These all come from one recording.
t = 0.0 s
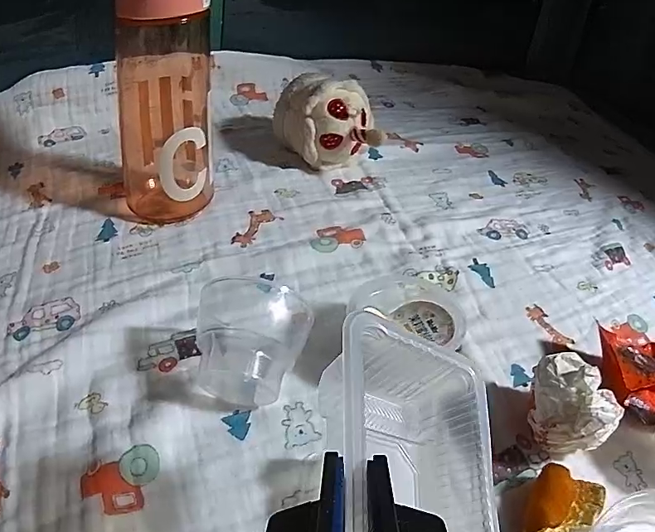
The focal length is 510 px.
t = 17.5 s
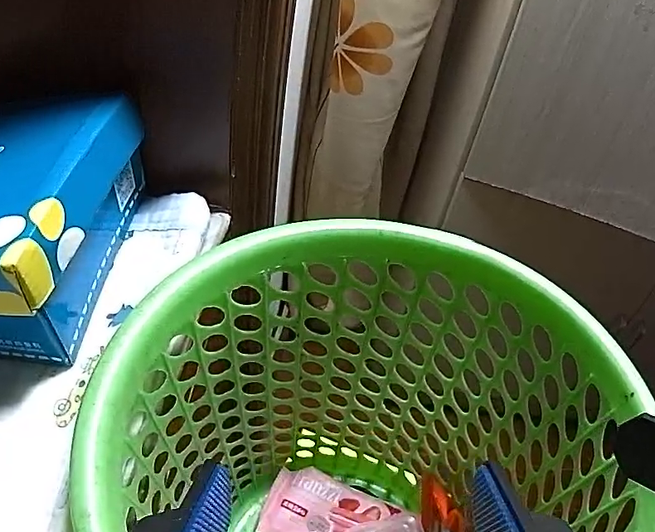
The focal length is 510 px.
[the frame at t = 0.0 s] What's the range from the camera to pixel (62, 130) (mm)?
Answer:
about 497 mm
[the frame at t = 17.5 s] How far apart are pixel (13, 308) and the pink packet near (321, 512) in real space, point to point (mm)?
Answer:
about 282 mm
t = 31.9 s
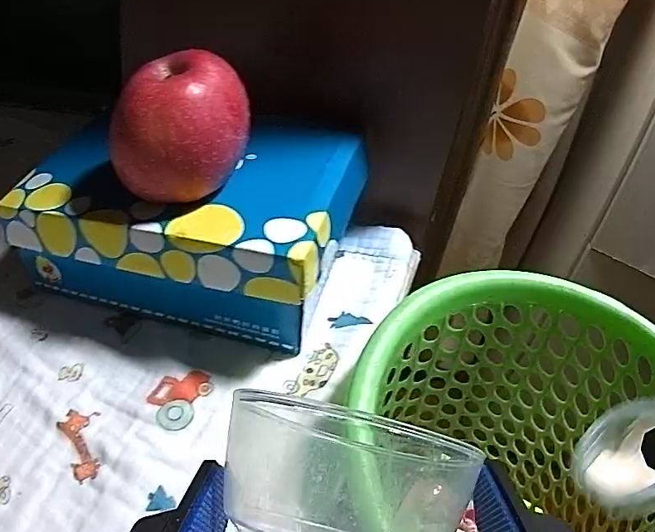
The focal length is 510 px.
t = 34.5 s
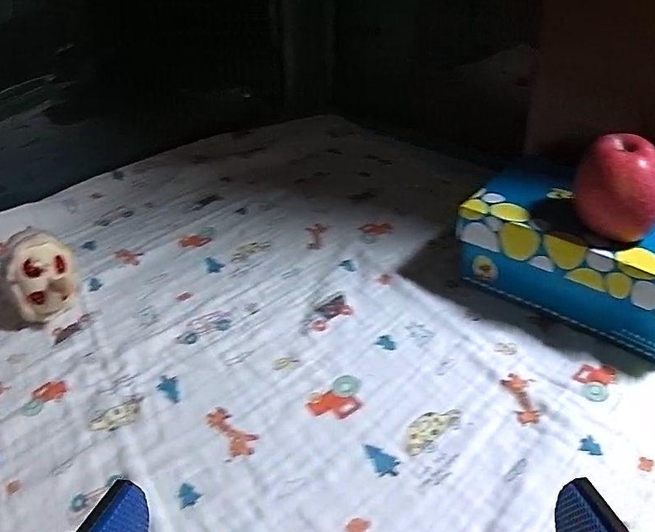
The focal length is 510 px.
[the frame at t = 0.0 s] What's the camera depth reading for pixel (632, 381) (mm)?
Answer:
about 267 mm
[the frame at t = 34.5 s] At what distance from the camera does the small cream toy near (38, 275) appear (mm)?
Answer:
about 423 mm
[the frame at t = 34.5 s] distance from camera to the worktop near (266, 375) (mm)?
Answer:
about 388 mm
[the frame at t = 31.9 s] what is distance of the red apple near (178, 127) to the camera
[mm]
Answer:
about 253 mm
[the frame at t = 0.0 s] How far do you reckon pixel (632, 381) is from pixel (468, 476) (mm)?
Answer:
about 193 mm
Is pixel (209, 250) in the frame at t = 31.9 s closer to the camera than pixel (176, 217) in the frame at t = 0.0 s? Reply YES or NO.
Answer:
YES
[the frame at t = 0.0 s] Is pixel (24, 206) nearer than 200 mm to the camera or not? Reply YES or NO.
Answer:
NO
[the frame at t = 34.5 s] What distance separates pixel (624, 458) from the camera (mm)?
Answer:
about 291 mm
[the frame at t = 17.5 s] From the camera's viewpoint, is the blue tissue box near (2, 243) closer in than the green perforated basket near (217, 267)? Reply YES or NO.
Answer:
YES
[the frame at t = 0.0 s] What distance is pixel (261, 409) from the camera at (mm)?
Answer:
about 265 mm
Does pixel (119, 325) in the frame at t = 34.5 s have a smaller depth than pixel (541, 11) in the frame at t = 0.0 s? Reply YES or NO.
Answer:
YES
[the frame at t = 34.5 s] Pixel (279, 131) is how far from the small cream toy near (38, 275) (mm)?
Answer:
about 478 mm
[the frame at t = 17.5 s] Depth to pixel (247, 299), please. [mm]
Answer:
about 276 mm
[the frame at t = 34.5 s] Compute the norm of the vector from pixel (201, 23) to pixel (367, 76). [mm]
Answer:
about 291 mm
